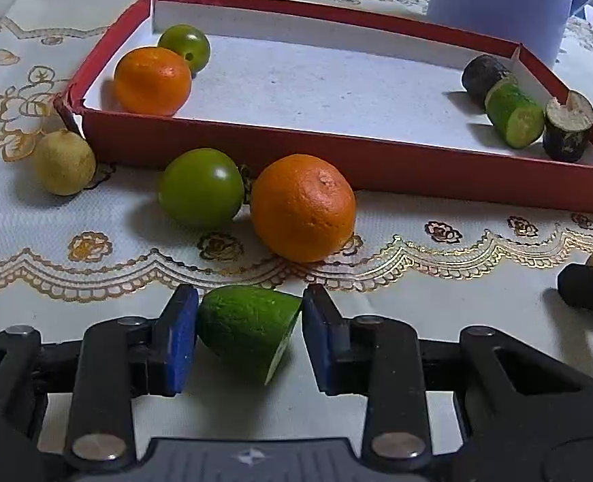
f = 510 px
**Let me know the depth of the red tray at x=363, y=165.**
About 23.5 cm.

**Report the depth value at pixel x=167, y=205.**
Close to 20.1 cm.

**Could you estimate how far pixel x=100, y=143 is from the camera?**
21.6 cm.

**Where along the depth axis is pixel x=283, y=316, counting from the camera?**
14.3 cm or so.

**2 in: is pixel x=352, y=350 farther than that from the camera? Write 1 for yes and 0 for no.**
1

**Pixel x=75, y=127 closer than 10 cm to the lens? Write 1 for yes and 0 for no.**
0

